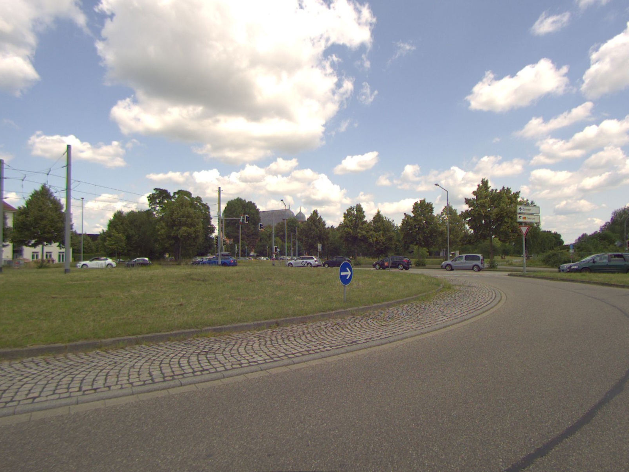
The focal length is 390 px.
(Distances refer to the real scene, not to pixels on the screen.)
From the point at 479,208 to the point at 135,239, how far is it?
205ft

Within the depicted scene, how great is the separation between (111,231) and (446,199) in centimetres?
5357

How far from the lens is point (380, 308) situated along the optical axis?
9016 millimetres

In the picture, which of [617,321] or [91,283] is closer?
[617,321]

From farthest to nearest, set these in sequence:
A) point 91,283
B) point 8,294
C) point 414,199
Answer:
point 414,199 > point 91,283 > point 8,294

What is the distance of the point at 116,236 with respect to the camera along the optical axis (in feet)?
203

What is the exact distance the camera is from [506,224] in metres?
44.1

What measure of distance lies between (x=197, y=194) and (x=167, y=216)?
12.5 meters

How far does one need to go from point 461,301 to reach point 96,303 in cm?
891

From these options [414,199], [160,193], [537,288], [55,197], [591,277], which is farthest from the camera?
[160,193]

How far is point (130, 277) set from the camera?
48.9ft

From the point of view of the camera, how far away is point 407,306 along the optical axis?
9.30 m

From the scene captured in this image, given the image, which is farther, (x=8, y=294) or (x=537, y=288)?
(x=537, y=288)

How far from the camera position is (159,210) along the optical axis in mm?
65344

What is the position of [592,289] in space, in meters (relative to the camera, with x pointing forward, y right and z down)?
(14.15, 9.97, 1.86)

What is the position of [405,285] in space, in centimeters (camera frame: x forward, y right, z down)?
(1312, 305, 160)

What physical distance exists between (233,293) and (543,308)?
7.87 meters

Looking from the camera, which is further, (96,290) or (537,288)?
(537,288)

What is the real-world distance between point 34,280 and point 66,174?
15.8 meters

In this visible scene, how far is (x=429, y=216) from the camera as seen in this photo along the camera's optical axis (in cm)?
5305

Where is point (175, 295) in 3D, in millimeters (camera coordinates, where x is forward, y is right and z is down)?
(9570, -3481, 1441)

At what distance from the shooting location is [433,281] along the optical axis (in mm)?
14779

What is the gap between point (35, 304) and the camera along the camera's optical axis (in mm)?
8202
